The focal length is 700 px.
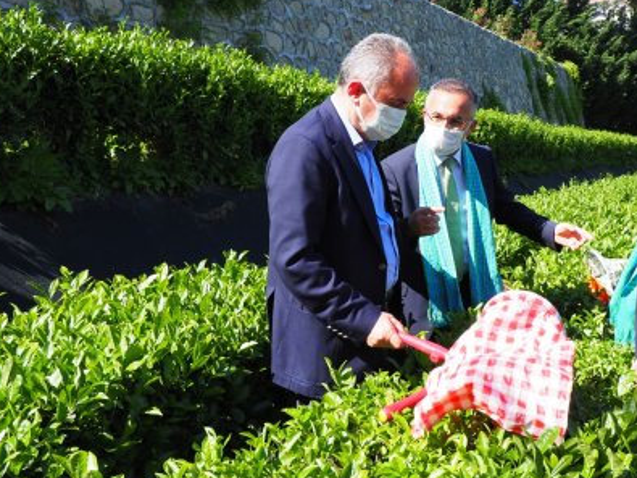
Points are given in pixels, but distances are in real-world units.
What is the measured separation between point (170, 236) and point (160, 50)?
1.68m

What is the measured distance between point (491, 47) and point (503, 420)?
73.4 ft

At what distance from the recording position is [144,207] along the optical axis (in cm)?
641

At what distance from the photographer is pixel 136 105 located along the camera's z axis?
626cm

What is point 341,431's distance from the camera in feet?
6.99

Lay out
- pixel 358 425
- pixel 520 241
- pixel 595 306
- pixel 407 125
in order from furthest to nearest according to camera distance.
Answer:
pixel 407 125 → pixel 520 241 → pixel 595 306 → pixel 358 425

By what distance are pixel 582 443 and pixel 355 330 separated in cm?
89

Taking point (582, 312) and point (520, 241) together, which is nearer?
point (582, 312)

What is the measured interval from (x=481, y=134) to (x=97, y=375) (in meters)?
10.9

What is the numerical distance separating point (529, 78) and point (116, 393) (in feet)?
85.0

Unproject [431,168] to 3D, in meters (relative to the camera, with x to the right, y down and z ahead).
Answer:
(0.63, -0.39, 3.82)

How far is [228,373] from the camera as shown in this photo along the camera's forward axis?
2948 millimetres

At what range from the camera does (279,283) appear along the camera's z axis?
280 centimetres

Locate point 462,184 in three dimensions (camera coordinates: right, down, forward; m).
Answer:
(0.81, -0.31, 3.90)

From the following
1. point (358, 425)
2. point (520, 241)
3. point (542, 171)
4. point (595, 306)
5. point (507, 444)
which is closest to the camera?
point (507, 444)

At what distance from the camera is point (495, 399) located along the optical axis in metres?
1.82

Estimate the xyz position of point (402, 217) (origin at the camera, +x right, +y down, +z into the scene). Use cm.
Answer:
(46, -12, 379)

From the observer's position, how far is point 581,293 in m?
3.92

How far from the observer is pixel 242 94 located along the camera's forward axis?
23.6 feet

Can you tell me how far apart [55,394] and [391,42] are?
1743mm

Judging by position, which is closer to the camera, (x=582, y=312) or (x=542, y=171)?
(x=582, y=312)

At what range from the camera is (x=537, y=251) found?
500 centimetres

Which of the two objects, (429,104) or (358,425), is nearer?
(358,425)
